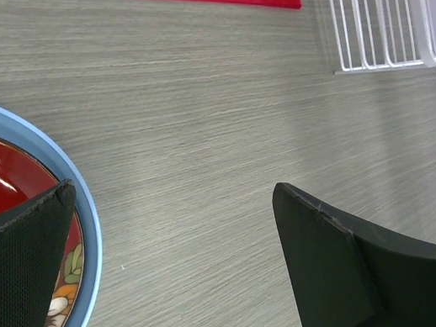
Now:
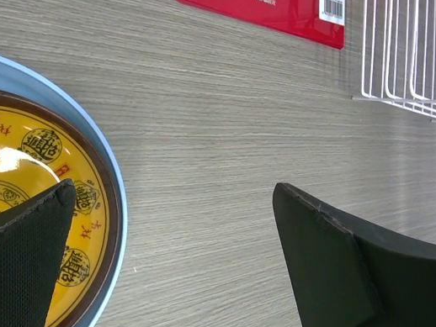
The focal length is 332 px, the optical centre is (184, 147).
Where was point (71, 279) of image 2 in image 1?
hidden
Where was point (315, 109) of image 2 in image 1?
[282, 75]
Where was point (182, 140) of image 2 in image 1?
[147, 133]
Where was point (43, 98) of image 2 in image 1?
out of view
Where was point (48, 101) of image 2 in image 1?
out of view
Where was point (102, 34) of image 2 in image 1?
[42, 44]
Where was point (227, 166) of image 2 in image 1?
[199, 149]
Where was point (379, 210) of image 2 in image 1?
[367, 162]
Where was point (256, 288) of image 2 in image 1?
[251, 262]
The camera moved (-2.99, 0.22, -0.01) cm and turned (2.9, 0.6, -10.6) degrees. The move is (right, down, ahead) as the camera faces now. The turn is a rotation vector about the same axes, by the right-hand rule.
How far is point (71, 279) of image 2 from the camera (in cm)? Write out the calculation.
Same point in image 1: hidden, so can't triangulate
Depth by eye ≈ 19.7 cm
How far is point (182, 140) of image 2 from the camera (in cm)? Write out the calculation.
Same point in image 1: (147, 133)
Lens distortion: small
With the camera's turn undone = (147, 133) rotated by (-2.9, -0.6, 10.6) degrees = (145, 143)
Disparity in x = 145 - 182 = -37 px
Pixels from centre = 145 - 184 = -39 px
Depth = (focal length · move right - pixels from centre · move ahead) / disparity = (332 · (-2.99) - (-39) · (-0.01)) / (-37) = (-992.68 - 0.39) / (-37) = -993.07 / (-37) = 26.8 cm
